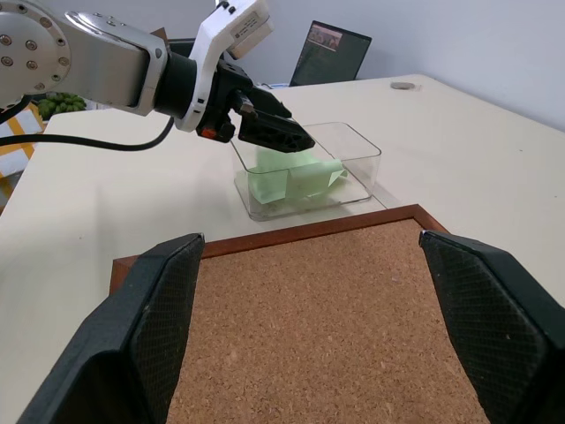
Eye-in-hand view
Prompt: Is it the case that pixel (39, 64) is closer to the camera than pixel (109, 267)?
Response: yes

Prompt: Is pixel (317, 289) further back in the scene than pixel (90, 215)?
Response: no

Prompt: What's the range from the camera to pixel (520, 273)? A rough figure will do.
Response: Roughly 3 inches.

